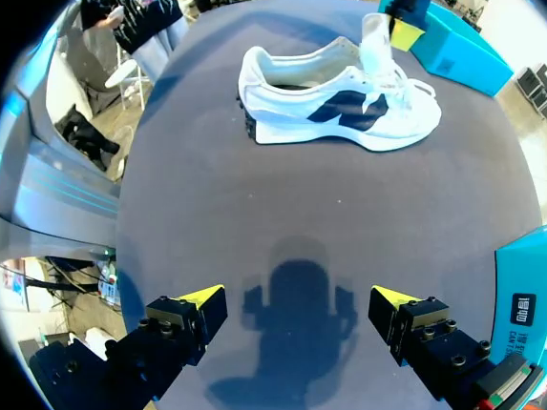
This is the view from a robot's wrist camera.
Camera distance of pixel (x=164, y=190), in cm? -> 27.4 centimeters.
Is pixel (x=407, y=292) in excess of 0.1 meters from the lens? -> Yes.
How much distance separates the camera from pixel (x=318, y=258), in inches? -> 8.7 inches.
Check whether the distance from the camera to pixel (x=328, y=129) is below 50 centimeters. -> Yes.
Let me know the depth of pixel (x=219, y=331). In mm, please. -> 211 millimeters.
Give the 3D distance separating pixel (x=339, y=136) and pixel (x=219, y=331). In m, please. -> 0.305 meters.
